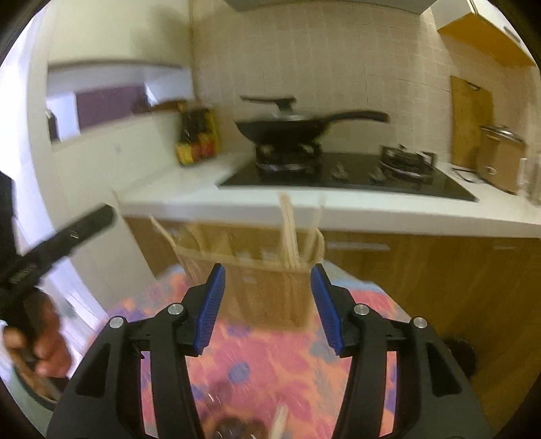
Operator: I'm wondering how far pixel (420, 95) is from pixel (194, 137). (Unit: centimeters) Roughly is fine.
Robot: 103
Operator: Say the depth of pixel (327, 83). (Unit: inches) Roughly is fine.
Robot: 29
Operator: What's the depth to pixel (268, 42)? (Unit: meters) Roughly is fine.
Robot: 0.68
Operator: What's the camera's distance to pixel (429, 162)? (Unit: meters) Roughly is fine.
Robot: 0.54
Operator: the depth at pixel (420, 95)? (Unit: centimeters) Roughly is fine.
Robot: 62
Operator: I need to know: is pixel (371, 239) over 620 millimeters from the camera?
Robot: Nope
